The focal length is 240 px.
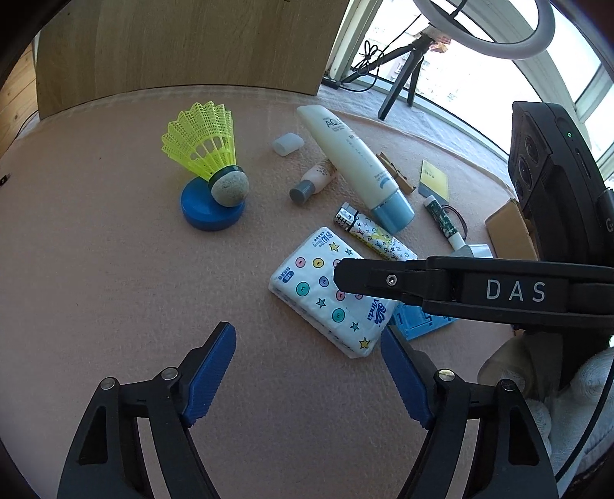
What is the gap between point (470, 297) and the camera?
6.0 centimetres

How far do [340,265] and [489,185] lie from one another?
47.2 centimetres

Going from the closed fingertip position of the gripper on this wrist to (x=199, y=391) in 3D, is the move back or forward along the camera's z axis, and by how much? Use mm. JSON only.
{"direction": "back", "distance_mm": 62}

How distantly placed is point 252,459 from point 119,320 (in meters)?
0.123

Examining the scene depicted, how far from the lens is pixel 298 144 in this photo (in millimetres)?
221

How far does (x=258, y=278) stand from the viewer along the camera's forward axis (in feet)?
0.518

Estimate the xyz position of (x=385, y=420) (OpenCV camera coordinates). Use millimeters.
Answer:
(55, 114, 136)

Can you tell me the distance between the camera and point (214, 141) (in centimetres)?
13.8

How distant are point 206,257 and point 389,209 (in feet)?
0.488

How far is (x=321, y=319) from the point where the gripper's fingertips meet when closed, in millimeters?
9

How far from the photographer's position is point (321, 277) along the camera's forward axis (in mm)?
140

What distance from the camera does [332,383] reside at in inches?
5.52

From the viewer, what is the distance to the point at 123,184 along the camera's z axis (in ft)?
0.509

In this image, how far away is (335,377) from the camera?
142 mm

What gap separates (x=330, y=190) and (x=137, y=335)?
19.7 cm

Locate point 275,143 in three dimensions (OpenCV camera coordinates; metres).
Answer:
(-0.033, -0.116, 0.209)

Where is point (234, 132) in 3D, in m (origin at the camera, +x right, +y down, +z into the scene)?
(-0.079, -0.138, 0.216)

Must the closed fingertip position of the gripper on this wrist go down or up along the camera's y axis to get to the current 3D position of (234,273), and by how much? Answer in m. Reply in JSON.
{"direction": "up", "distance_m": 0.027}

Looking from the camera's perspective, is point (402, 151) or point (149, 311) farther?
point (402, 151)

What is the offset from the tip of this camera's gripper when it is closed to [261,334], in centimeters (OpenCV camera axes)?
(-3.0, 1.1, 1.1)

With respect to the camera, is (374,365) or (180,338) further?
(374,365)

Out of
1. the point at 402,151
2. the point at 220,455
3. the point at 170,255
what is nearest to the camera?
the point at 220,455

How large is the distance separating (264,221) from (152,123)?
19.9 centimetres

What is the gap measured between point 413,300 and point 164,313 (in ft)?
0.464

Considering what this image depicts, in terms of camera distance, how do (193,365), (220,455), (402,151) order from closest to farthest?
(193,365) < (220,455) < (402,151)

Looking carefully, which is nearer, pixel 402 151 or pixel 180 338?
pixel 180 338

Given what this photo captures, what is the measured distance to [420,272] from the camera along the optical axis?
8.2cm
